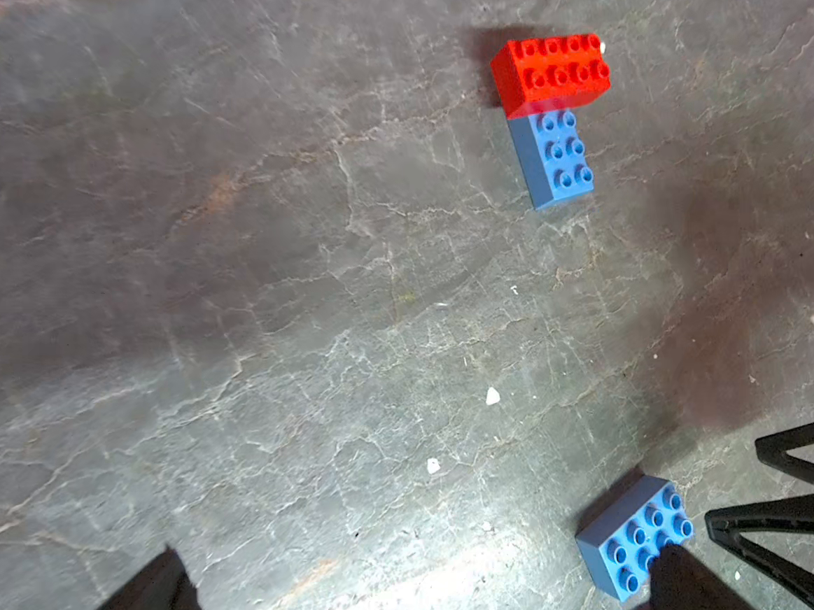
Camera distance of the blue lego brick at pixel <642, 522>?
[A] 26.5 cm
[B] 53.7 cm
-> A
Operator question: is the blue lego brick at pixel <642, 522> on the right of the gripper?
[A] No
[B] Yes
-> B
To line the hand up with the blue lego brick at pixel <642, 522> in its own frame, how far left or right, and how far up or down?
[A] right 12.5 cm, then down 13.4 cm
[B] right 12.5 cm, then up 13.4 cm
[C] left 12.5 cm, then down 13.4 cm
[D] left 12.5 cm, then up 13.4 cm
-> A
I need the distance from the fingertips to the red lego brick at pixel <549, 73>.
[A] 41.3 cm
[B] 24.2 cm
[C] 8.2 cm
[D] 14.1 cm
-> B
